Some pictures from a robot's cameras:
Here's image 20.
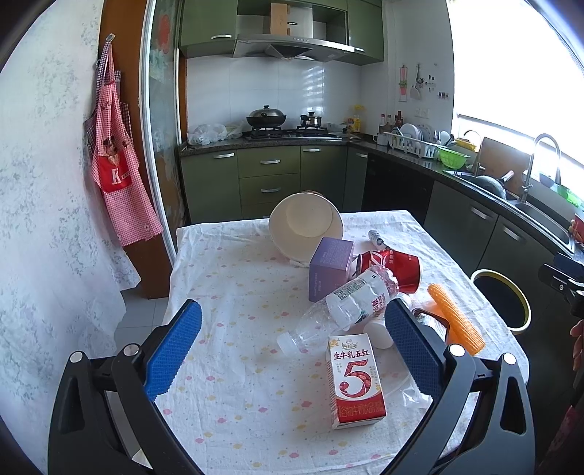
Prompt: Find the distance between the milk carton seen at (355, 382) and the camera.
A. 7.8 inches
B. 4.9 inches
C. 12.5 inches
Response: A.

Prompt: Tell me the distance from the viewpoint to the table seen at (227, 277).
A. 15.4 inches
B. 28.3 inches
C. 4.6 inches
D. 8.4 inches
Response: A.

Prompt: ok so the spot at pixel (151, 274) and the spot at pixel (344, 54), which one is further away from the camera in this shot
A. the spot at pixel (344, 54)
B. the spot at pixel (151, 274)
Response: A.

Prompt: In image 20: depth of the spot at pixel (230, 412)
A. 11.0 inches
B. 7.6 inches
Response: B.

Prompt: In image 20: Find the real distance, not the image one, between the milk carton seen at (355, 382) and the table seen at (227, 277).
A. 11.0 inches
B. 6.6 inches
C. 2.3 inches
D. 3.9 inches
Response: A.

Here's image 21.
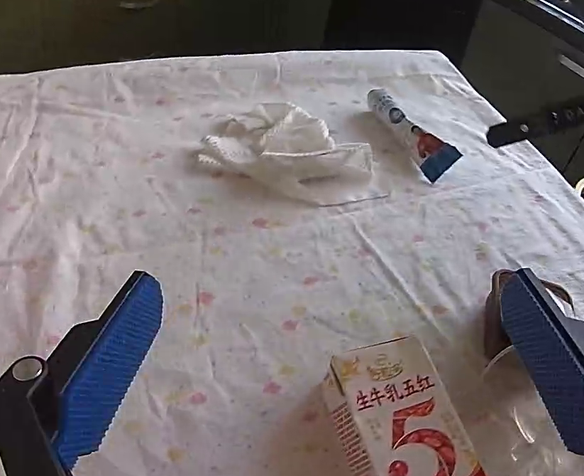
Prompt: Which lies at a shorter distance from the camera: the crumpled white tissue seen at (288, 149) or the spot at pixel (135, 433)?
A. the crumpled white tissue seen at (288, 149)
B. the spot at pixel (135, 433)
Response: B.

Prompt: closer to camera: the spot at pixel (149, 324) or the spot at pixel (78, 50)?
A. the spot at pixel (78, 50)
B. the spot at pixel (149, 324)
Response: B.

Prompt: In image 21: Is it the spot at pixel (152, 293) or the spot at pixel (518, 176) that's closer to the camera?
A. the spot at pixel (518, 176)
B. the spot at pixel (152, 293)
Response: B.

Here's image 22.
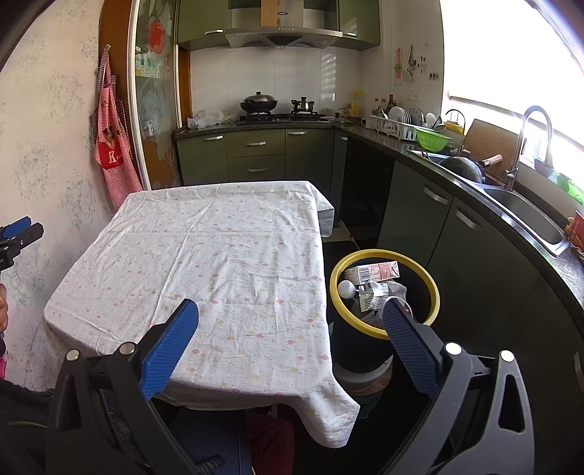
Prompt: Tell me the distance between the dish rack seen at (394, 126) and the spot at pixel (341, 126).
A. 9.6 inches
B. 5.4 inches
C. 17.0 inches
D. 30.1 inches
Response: C.

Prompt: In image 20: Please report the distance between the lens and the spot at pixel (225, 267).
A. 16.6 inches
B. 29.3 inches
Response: A.

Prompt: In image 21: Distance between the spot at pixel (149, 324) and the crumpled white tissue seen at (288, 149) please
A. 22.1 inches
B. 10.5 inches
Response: B.

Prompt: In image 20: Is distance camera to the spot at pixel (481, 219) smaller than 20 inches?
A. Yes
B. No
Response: B.

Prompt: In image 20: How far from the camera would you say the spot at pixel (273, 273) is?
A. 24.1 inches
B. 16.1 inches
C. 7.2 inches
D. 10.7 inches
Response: B.

